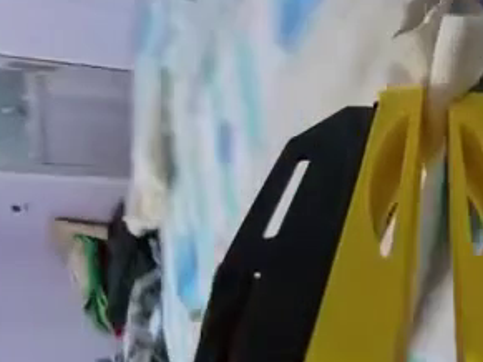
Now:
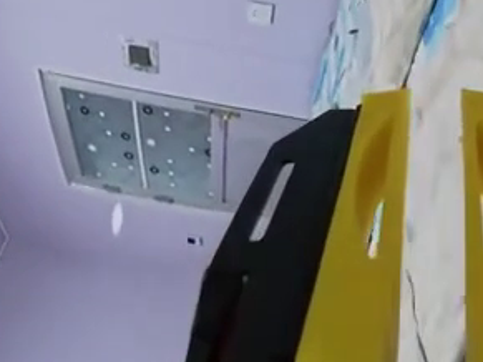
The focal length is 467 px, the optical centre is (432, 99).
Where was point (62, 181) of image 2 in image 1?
out of view
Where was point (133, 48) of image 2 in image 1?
out of view
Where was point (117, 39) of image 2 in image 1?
out of view
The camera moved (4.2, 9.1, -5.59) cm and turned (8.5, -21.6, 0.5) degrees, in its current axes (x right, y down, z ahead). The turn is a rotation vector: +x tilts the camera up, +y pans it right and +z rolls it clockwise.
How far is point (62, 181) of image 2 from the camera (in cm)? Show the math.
In image 1: out of view, so can't triangulate
Depth by eye ≈ 240.0 cm
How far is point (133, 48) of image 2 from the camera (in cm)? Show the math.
In image 1: out of view, so can't triangulate
Depth by eye ≈ 191.5 cm
